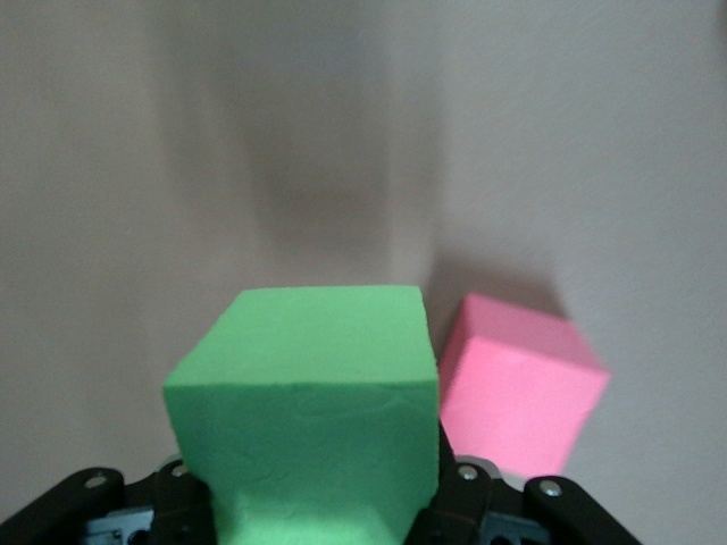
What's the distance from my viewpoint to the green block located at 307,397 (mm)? Somewhere near 92 mm.
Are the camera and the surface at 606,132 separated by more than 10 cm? yes
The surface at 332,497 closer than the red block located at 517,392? yes
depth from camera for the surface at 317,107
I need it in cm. 22.4 cm or so.
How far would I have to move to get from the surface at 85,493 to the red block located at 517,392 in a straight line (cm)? Looks like 15.8 cm.
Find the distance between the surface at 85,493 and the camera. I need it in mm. That's 101 mm.
